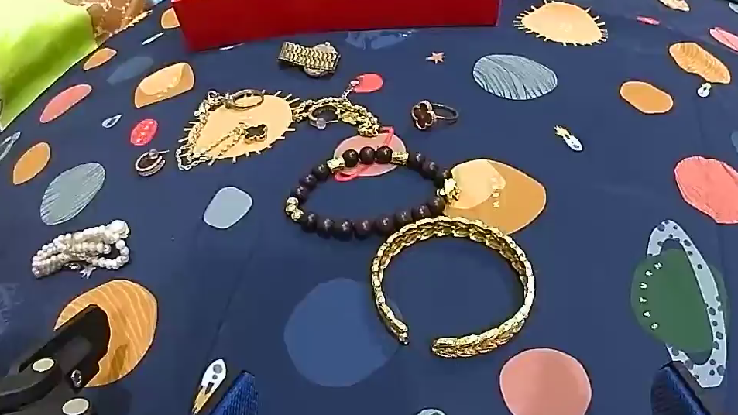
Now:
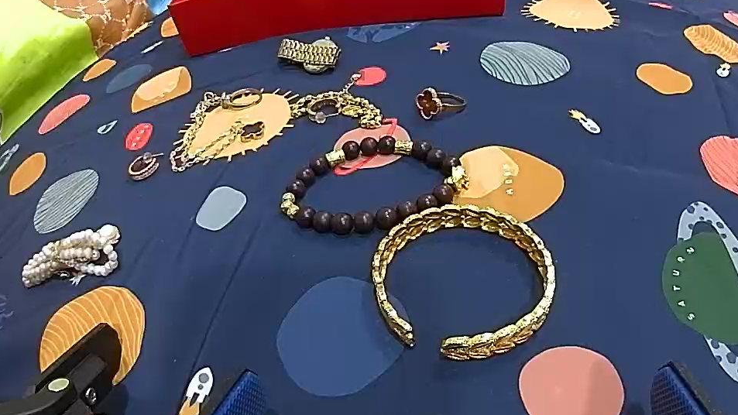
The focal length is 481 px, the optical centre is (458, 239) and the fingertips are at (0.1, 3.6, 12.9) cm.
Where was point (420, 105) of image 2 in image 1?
[416, 116]
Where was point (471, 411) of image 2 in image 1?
[458, 403]
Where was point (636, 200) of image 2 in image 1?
[611, 216]
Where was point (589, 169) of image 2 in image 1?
[570, 185]
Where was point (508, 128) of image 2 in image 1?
[497, 142]
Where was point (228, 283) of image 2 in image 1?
[237, 281]
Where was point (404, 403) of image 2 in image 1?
[398, 394]
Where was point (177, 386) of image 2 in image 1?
[193, 375]
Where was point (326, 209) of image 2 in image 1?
[328, 215]
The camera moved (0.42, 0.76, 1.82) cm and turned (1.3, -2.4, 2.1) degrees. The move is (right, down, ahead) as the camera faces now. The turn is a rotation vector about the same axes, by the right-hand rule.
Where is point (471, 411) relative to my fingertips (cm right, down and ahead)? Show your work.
In image 1: (458, 403)
Lens distortion: too large to triangulate
Depth ≈ 12.6 cm
Right of the camera ≈ 0.4 cm
Down from the camera ≈ 4.7 cm
From the fingertips = (right, down, depth) − fingertips = (0.4, 4.7, 12.6) − (0.1, 3.6, 12.9) = (0.3, 1.1, -0.3) cm
If I closed now, would that point be between the fingertips? yes
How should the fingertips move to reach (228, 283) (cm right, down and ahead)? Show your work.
In image 1: (237, 281)
Lens distortion: significant, but it mostly cancels in the depth
With the camera's turn undone = (237, 281) rotated by (-1.3, 2.4, -2.1) degrees = (262, 299)
Shift in x = 262 − 228 = 34 px
Pixels from centre = 262 − 458 = -196 px
Depth = (focal length × move right − pixels from centre × move ahead) ÷ shift = (481 × 0.42 − (-196) × 1.82) ÷ 34 = (202.02 − (-356.72)) ÷ 34 = 558.74 ÷ 34 = 16.4 cm
Right of the camera ≈ -8.6 cm
Down from the camera ≈ 1.6 cm
From the fingertips = (right, down, depth) − fingertips = (-8.6, 1.6, 16.4) − (0.1, 3.6, 12.9) = (-8.7, -2.0, 3.5) cm
If I closed now, would that point be between the fingertips? no
